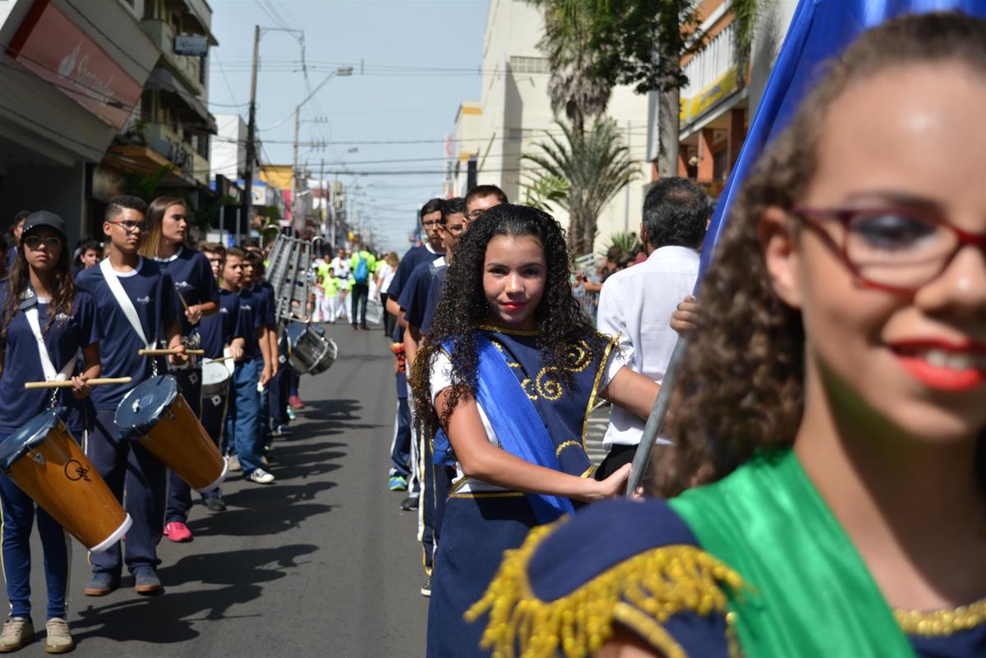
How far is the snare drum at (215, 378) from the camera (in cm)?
921.9
